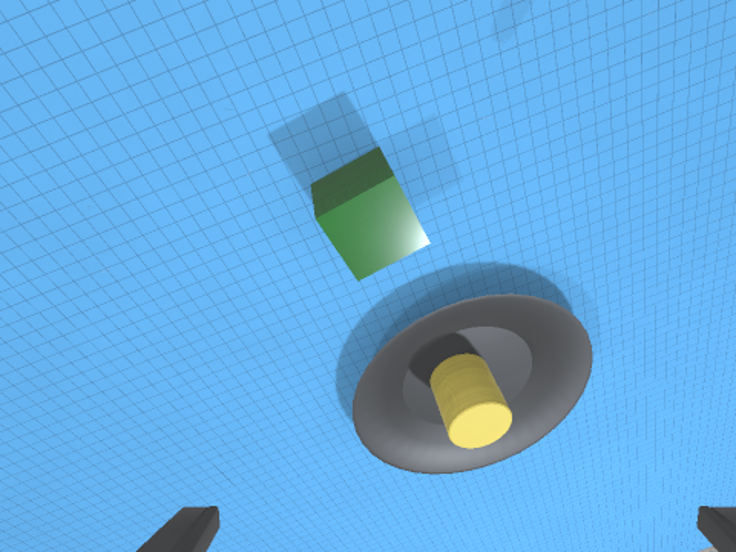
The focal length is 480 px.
Query: Camera-to-cylinder at pixel <469, 400> range?
Result: 27.9 cm.
Query: What's nearer the camera in this picture, the block at pixel <367, 215> or the plate at pixel <519, 358>?
Result: The block.
Query: the surface at <131, 126> vs the surface at <614, 353>, which is further away
Result: The surface at <614, 353>.
Query: how far away is the surface at <693, 520> from the camera in this shot
Result: 52.0 cm.
Query: What's the z-distance of the surface at <215, 229> from the camera?
Result: 24.3 cm.
Query: Tell me which of the surface at <555, 376> and the surface at <433, 63> is more distant from the lens.
Result: The surface at <555, 376>.
Query: How far is the surface at <86, 163> from me, looking through this camera?
Result: 21.7 cm.
